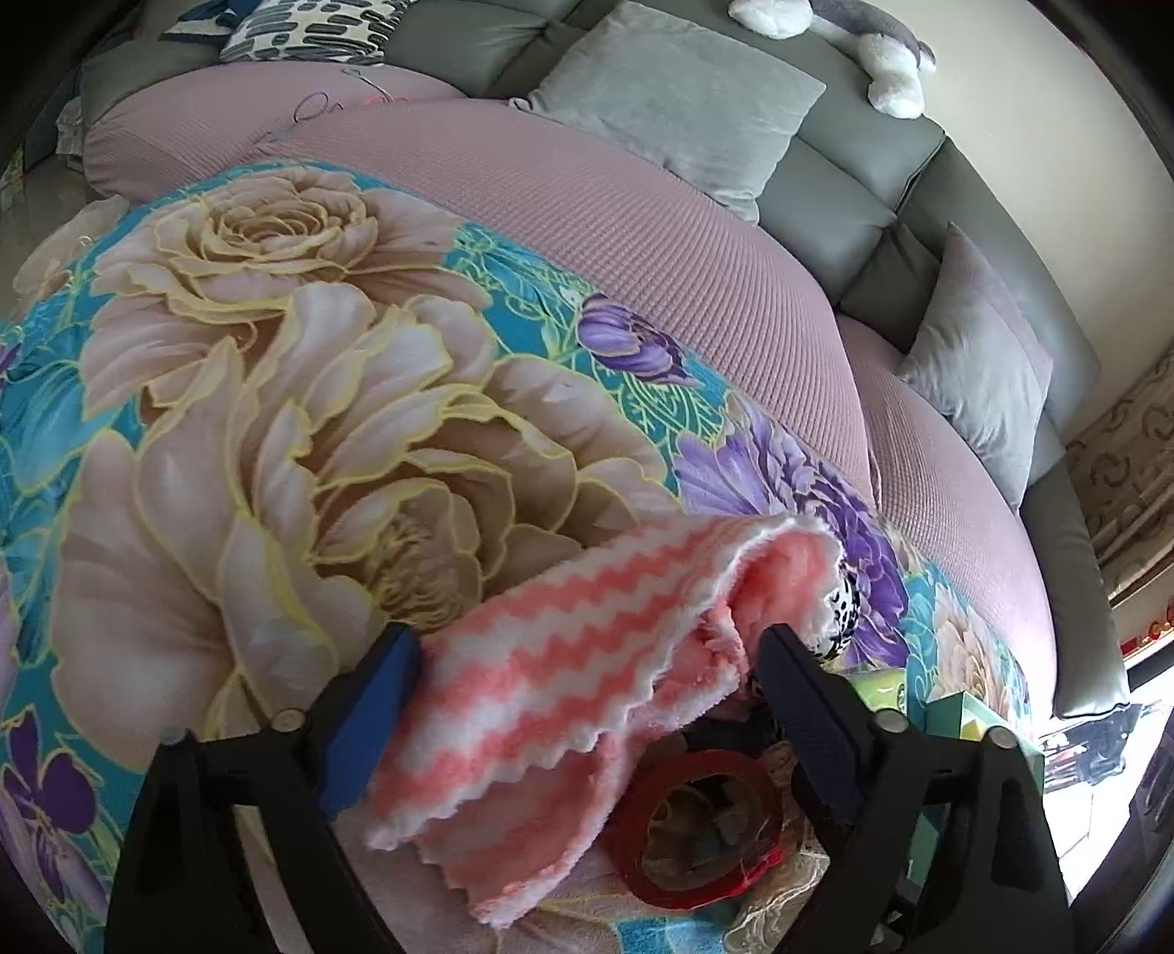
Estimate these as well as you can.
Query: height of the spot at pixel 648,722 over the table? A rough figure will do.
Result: ~1 in
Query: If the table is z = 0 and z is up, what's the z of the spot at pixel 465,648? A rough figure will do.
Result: ~1 in
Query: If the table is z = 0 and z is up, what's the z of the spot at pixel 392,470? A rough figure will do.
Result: ~0 in
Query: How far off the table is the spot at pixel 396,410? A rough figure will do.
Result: ~0 in
